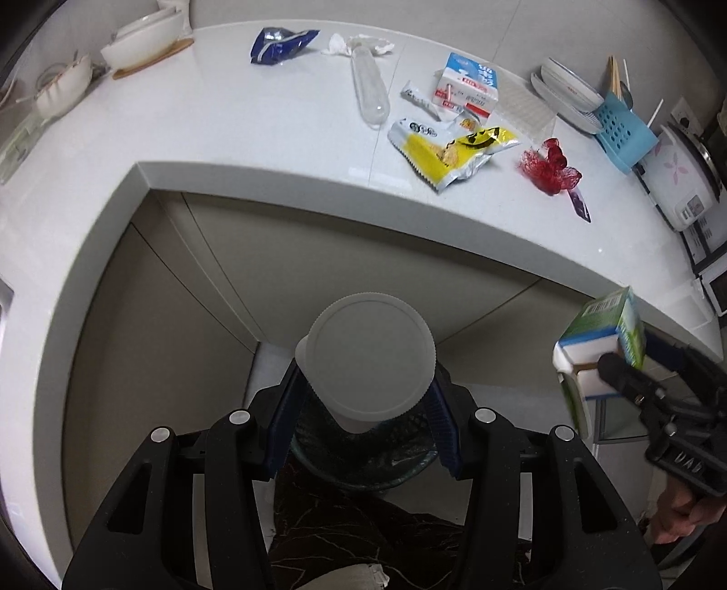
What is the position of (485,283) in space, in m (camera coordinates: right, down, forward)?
(0.140, -0.017, 0.295)

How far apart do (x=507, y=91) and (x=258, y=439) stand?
521 millimetres

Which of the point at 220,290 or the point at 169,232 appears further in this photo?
the point at 220,290

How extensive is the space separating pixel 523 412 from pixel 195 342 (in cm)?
110.9

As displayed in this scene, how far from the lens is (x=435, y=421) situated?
8.9 centimetres

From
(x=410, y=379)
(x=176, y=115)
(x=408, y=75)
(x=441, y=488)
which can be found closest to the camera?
(x=410, y=379)

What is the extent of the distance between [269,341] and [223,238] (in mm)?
541

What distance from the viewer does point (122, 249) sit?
200 millimetres

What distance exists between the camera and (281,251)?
1.013ft

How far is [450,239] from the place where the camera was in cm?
20.6

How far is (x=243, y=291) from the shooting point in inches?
17.81

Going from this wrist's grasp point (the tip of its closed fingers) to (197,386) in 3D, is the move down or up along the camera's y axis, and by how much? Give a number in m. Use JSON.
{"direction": "down", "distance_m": 0.127}

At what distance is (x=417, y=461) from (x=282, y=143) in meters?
0.474

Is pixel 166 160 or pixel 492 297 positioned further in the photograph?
pixel 492 297

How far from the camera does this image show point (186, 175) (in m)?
0.179

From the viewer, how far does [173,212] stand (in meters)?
0.258

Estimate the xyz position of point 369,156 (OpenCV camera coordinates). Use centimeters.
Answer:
(0.6, -10.5, 18.8)

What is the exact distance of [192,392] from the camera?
1.372 ft

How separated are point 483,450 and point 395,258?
23.3 centimetres

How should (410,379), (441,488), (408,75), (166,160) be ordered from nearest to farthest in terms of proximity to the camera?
(410,379)
(166,160)
(408,75)
(441,488)

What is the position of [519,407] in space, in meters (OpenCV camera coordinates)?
(0.616, 0.424, 0.911)

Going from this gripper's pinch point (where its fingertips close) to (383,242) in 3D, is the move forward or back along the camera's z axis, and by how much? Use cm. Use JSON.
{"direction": "forward", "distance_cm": 13.1}

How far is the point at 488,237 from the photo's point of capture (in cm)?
19.4

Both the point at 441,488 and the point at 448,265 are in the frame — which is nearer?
the point at 448,265

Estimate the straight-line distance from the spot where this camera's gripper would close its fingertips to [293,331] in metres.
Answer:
0.527

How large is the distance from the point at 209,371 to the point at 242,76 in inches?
20.05

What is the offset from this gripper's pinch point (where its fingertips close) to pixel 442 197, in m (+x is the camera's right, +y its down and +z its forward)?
(0.057, -0.107, 0.053)
